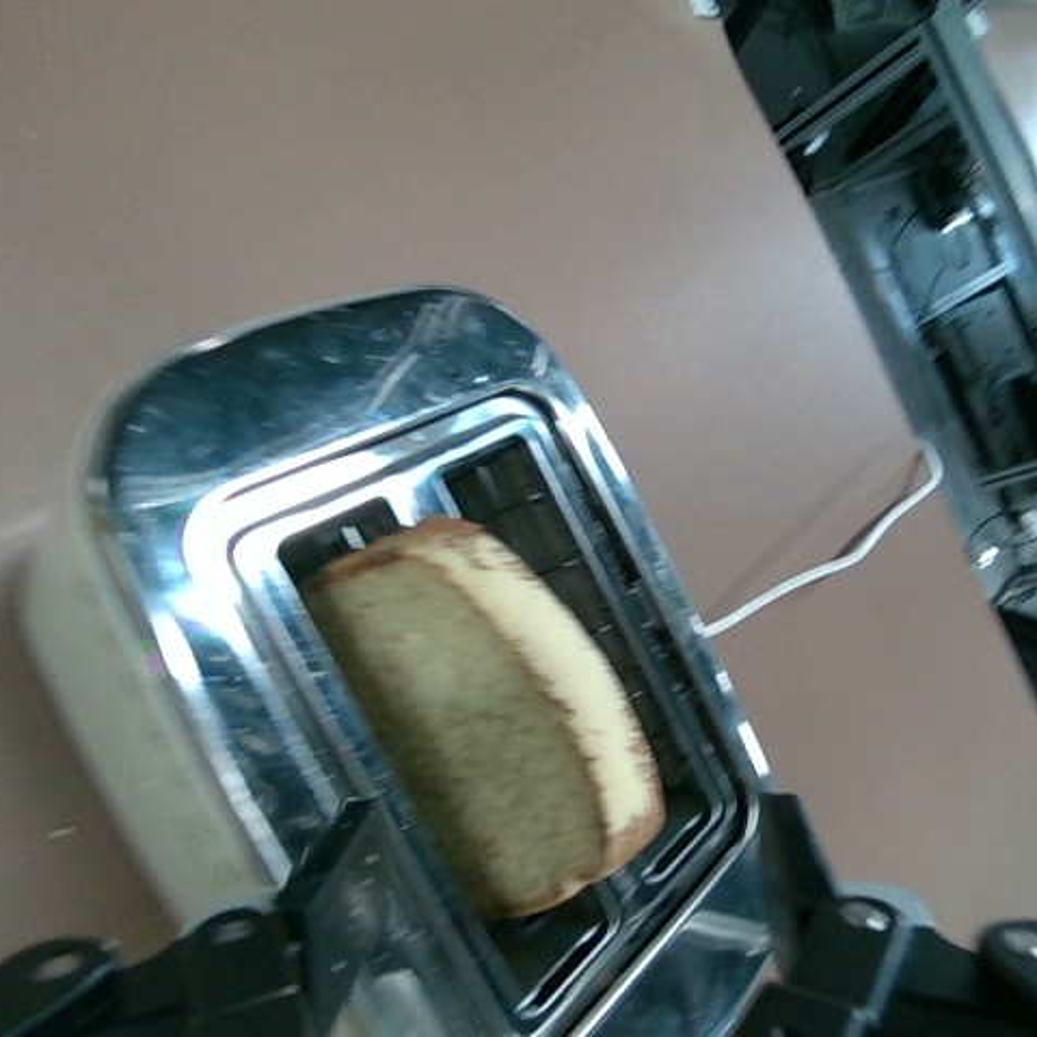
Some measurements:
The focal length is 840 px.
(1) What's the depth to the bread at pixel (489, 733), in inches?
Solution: I'd say 7.8in.
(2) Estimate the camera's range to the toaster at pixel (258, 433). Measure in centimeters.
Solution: Roughly 20.8cm.
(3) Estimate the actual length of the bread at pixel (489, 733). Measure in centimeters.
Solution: I'd guess 9.6cm.
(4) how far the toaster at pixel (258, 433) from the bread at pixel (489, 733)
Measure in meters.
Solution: Around 0.094m, point to point.
